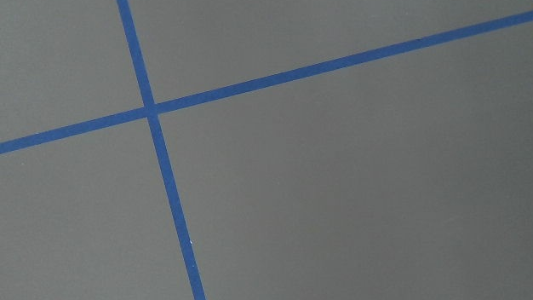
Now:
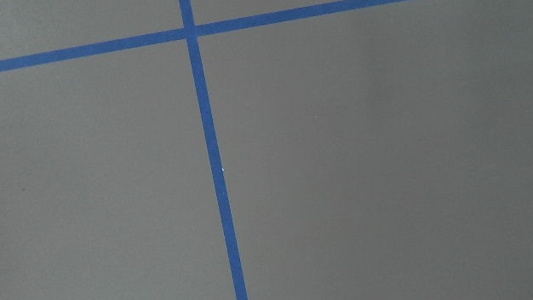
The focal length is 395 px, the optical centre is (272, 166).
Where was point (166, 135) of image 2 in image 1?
[133, 213]
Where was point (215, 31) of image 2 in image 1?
[175, 108]
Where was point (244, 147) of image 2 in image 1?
[211, 219]
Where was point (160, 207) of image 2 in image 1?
[131, 285]
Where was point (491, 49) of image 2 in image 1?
[444, 104]
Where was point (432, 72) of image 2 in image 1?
[389, 131]
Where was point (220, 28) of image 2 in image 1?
[180, 105]
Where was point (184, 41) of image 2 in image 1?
[144, 120]
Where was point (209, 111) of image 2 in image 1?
[173, 186]
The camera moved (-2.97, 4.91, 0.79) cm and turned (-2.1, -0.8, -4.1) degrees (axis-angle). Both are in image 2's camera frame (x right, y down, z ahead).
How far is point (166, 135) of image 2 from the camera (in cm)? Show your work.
Match in image 1: (133, 213)
Lens distortion: small
Without the rotation = (133, 213) rotated by (2.1, 0.8, 4.1) degrees = (137, 188)
Disparity in y = 188 - 135 = 53 px
Pixels from centre = 188 - 166 = 22 px
Depth = (focal length * move down - pixels from centre * move ahead) / disparity = (395 * 4.91 - 22 * 0.79) / 53 = (1939.45 - 17.38) / 53 = 1922.07 / 53 = 36.3 cm
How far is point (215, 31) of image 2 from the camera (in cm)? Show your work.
Match in image 1: (175, 108)
Lens distortion: small
Without the rotation = (175, 108) rotated by (2.1, 0.8, 4.1) degrees = (185, 87)
Disparity in y = 87 - 31 = 56 px
Pixels from centre = 87 - 166 = -79 px
Depth = (focal length * move down - pixels from centre * move ahead) / disparity = (395 * 4.91 - (-79) * 0.79) / 56 = (1939.45 - (-62.41)) / 56 = 2001.86 / 56 = 35.7 cm
